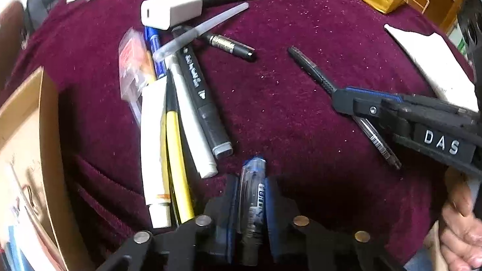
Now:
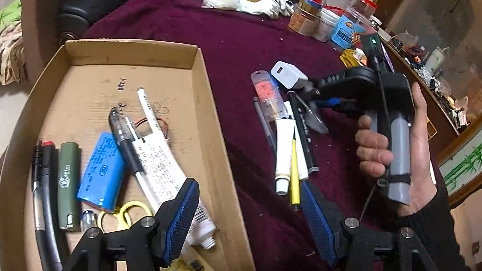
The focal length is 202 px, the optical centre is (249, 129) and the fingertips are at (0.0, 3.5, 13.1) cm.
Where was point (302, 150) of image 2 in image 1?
[194, 119]
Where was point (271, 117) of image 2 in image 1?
[137, 91]
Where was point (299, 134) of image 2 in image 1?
[188, 91]
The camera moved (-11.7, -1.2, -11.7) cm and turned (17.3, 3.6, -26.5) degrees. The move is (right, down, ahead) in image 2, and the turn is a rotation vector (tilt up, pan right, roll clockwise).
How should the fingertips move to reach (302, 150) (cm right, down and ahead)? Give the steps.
Match in image 1: (194, 119)
Lens distortion: small
Without the rotation = (194, 119) rotated by (-17.3, -3.6, 26.5) degrees = (176, 152)
Disparity in x = 176 - 302 = -126 px
Pixels from centre = 176 - 249 = -73 px
Depth = (focal length × move right - pixels from centre × move ahead) / disparity = (202 × (-11.7) - (-73) × (-11.7)) / (-126) = (-2363.4 - 854.1) / (-126) = -3217.5 / (-126) = 25.5 cm
Right of the camera = (x - centre x) × depth / focal length = (302 - 249) × 25.5 / 202 = 6.7 cm
Down from the camera = (y - centre y) × depth / focal length = (150 - 129) × 25.5 / 202 = 2.7 cm
From the fingertips = (right, down, depth) - fingertips = (6.7, 2.7, 25.5) - (0.0, 3.5, 13.1) = (6.7, -0.8, 12.4) cm
If I closed now, would that point be between the fingertips? no
